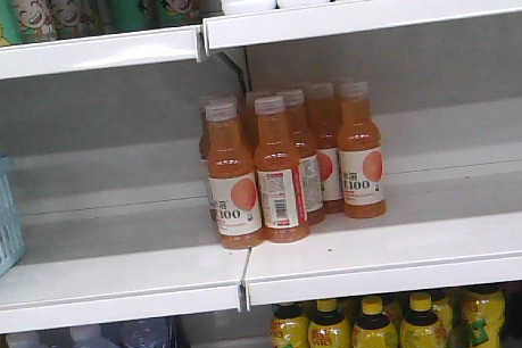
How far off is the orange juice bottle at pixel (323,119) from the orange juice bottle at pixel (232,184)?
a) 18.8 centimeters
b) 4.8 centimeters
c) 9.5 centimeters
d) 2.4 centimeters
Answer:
a
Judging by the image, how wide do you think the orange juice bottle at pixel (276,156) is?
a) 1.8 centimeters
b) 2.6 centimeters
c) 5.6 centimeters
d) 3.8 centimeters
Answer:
c
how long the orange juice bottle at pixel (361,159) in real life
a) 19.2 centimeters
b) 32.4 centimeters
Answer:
a
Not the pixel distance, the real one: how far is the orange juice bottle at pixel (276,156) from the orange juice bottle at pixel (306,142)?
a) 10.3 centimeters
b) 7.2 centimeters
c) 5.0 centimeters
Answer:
b
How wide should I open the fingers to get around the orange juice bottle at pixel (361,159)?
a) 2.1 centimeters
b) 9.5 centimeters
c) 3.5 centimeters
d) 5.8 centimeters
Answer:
d
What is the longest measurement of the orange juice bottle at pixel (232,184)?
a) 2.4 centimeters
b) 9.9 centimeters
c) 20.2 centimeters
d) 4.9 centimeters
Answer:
c
